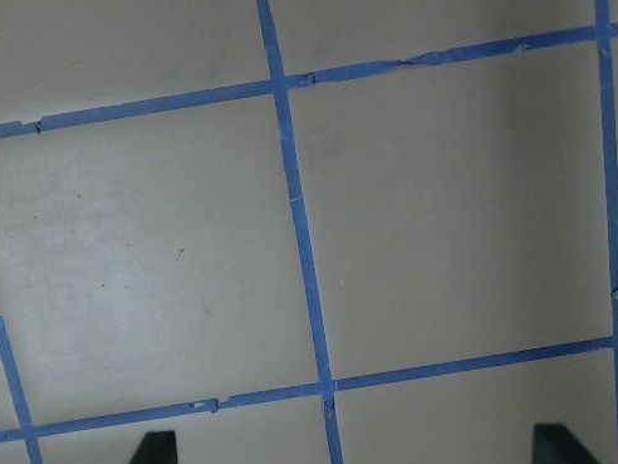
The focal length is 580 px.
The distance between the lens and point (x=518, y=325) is 18.3 inches.
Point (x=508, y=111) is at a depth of 17.0 inches.
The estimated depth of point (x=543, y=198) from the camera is 17.5 inches.
